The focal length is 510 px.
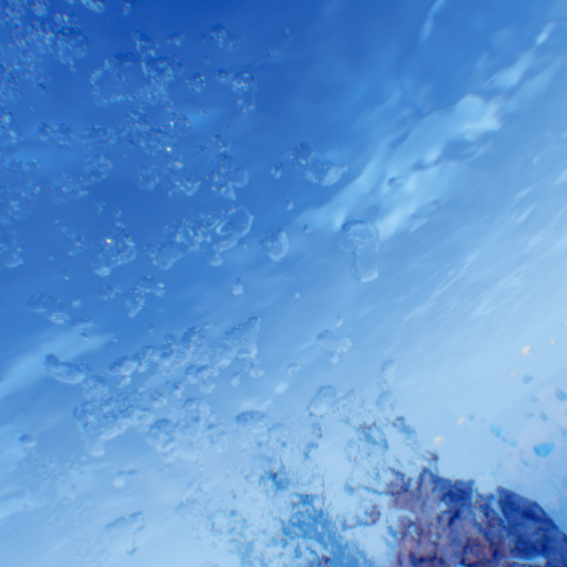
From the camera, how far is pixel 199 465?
29.5 metres

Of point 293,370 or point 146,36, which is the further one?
point 293,370

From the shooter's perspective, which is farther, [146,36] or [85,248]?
[85,248]

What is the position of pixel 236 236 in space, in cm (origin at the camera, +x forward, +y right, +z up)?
(1446, -124, 122)

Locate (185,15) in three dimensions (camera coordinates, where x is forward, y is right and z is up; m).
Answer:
(9.04, -1.58, 4.39)

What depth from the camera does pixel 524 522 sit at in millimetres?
4779

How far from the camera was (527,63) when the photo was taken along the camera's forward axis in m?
15.3

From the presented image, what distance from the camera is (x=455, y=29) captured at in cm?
1260

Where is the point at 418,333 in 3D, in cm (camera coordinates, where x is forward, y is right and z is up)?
(3232, 874, -330)

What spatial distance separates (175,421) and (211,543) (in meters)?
39.6

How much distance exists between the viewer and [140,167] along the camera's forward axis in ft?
36.0

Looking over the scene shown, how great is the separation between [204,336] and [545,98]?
14182 millimetres

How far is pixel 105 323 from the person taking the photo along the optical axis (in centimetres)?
1441

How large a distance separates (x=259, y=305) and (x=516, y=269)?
21714 millimetres

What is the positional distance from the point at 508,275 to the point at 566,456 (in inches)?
469

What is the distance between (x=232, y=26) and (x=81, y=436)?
15.1 m

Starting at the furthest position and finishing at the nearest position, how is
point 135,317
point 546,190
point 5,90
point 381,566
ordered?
point 381,566
point 546,190
point 135,317
point 5,90

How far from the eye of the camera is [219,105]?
424 inches

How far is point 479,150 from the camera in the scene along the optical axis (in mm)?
17815

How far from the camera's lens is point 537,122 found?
728 inches

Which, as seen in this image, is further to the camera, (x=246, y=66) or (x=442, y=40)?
(x=442, y=40)

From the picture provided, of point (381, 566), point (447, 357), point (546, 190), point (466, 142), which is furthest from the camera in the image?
point (447, 357)

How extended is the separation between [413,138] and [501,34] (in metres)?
3.37
